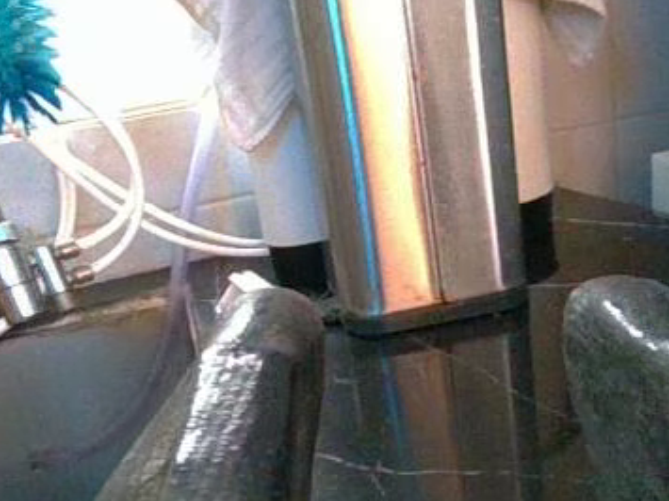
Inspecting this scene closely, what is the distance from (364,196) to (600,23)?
0.23 metres

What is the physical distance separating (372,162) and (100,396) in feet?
0.98

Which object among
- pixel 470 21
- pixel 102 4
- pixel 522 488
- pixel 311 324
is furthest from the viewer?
pixel 102 4

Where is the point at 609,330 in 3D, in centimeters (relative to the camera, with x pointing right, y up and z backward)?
(3.1, -0.9, -8.3)

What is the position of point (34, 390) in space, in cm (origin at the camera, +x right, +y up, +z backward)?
(-22.0, -10.2, -53.8)

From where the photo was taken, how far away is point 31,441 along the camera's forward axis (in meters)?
0.54

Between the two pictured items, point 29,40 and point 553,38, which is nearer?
point 29,40

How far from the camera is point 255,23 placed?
448mm

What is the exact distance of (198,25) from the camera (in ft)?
1.67

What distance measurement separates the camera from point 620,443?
77 mm

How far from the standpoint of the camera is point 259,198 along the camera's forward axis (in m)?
0.49

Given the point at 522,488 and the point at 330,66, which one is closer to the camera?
the point at 522,488

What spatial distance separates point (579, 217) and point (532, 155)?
0.08 metres

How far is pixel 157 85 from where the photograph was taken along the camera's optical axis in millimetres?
581

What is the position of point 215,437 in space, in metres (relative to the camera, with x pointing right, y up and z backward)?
(-0.010, -0.016, -0.062)

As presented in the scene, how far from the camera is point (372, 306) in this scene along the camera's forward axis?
40.0cm

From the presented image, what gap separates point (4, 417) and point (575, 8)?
0.48 m

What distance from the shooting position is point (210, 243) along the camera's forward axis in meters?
0.53

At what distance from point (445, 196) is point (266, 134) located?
0.428 ft

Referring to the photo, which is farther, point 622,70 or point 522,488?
point 622,70

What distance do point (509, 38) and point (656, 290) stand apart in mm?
408

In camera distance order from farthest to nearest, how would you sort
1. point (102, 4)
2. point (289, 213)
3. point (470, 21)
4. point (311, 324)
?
point (102, 4), point (289, 213), point (470, 21), point (311, 324)

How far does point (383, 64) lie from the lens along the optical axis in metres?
0.37
